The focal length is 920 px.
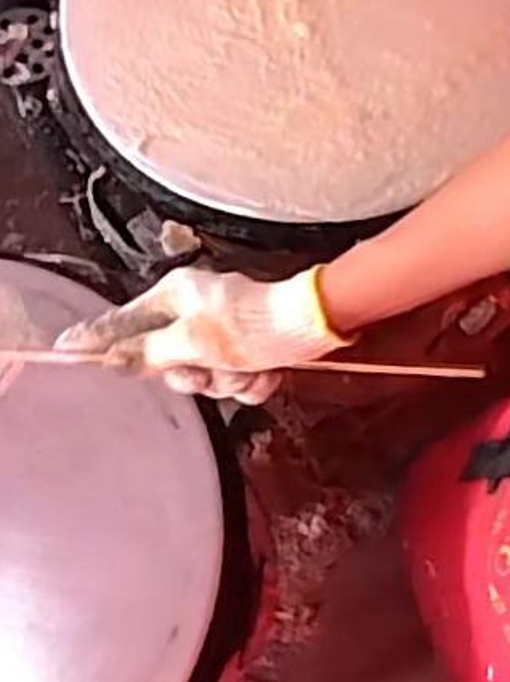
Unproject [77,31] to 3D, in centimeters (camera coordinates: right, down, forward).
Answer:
(-13.0, -22.8, 68.7)

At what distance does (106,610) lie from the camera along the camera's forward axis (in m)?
0.569

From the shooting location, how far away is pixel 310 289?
51.5cm

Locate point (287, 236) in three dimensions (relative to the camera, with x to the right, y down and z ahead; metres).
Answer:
(0.023, -0.072, 0.640)

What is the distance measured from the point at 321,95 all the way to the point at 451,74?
9.3 centimetres

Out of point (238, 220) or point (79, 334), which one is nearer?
point (79, 334)

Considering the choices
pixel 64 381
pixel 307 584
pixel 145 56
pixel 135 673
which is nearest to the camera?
pixel 135 673

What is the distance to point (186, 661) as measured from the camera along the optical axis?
1.807 feet

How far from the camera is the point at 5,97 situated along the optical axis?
3.543 ft

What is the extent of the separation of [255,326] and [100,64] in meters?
0.280

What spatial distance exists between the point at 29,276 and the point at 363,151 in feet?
0.798

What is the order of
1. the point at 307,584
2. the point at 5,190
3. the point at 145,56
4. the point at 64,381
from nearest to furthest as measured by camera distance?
1. the point at 64,381
2. the point at 145,56
3. the point at 307,584
4. the point at 5,190

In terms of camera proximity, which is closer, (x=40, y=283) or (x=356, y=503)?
(x=40, y=283)

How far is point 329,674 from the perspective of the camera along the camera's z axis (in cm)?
136.5

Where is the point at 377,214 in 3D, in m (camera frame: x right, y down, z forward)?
(0.083, -0.086, 0.619)

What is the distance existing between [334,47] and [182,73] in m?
0.111

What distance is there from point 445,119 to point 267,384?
0.756 ft

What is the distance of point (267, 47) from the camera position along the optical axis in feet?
2.172

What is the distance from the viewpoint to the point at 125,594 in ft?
1.872

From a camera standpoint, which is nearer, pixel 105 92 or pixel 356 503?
pixel 105 92

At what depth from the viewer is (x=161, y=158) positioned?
651 millimetres

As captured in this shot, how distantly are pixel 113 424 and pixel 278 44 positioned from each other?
0.964ft

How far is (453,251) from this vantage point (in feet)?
1.599
